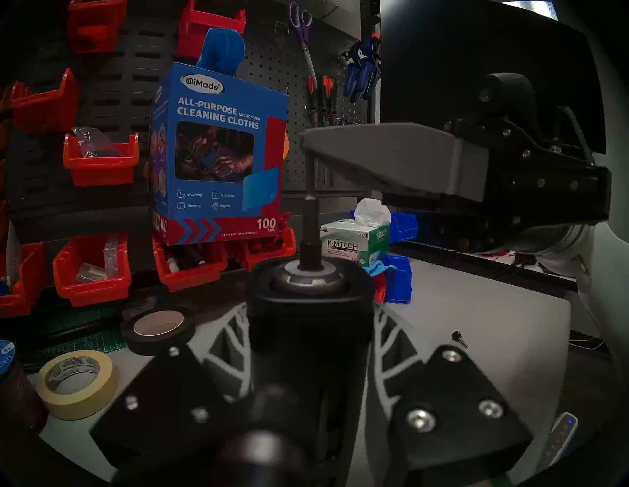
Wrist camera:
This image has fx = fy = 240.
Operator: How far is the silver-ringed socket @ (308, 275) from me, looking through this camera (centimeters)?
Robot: 10.2 centimeters
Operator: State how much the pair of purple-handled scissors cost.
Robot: I can't tell the price of the scissors from the photo.
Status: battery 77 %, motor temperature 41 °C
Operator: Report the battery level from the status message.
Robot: 77 %
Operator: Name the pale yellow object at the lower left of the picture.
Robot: A roll of tape
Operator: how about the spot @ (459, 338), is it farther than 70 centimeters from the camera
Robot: no
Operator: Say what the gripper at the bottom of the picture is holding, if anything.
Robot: It appears to be holding a black block-shaped part with a silver ring on top.
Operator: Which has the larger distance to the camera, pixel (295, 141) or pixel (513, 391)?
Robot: pixel (295, 141)
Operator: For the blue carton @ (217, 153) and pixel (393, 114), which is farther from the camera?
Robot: pixel (393, 114)
